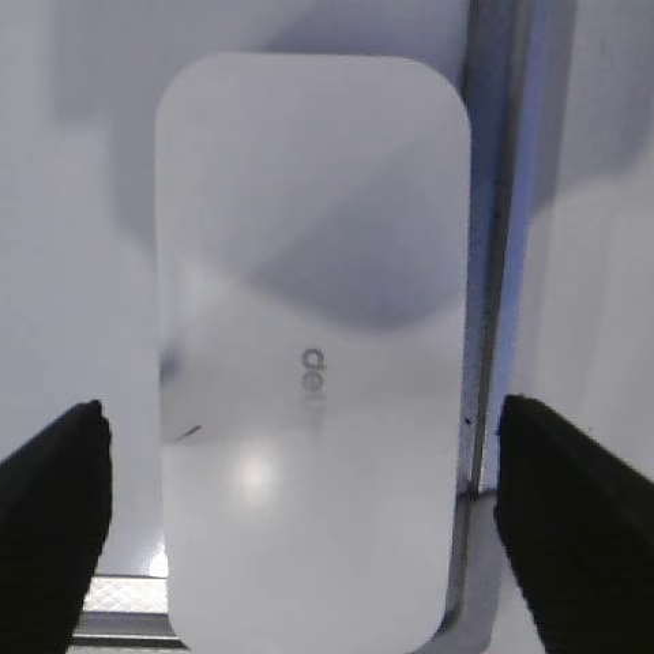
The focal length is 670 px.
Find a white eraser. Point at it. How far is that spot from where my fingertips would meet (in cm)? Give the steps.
Where the fingertips would meet: at (302, 442), depth ≈ 12.1 cm
White eraser: at (314, 273), depth ≈ 13.5 cm
Ahead = object depth - fingertip depth = 13.5 - 12.1 = 1.4 cm
Right of the fingertips ≈ 0.2 cm
Down from the fingertips ≈ -3.1 cm
Distance = √(ahead² + right² + down²) = √(1.4² + 0.2² + (-3.1)²) = 3.4 cm
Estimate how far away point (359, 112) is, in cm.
13.4
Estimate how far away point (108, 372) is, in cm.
17.3
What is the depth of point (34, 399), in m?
0.174
